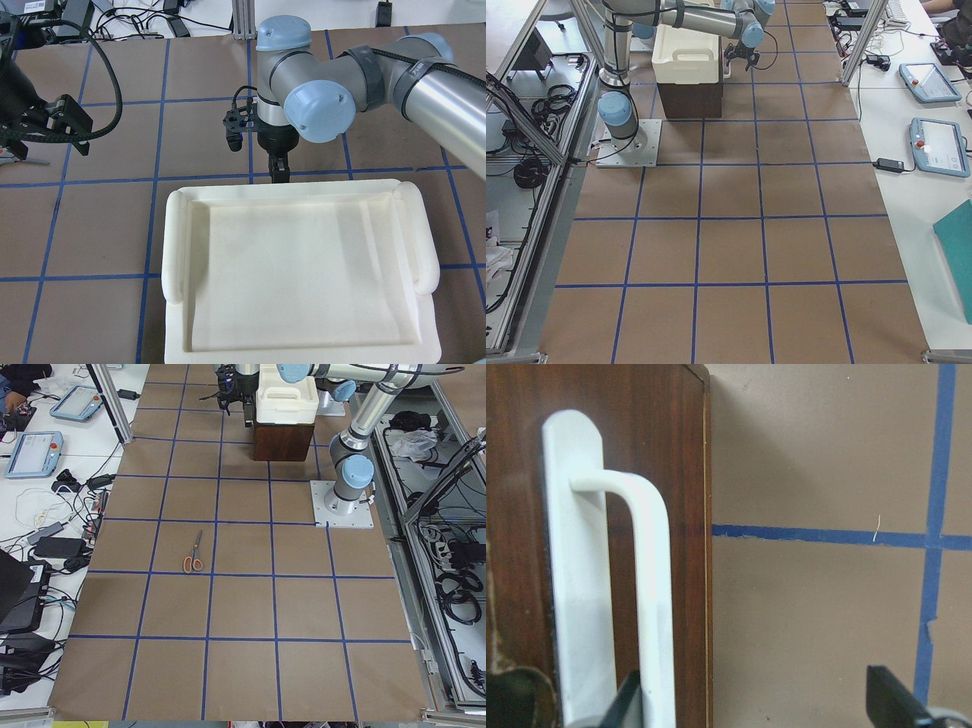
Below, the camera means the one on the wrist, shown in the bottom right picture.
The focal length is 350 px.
how much left or right till im lined up with the white handle seen at (649,591)
(in millimetres) Leave out the unit. Positive means right.
=> -40
Depth to the white handle seen at (649,591), please. (in millimetres) Leave out the unit.
=> 122
Compute the up-down displacement of the white handle seen at (649,591) from the gripper's pointing axis in the end effector's frame. (in millimetres) Leave out the unit. Count down as positive.
=> -46
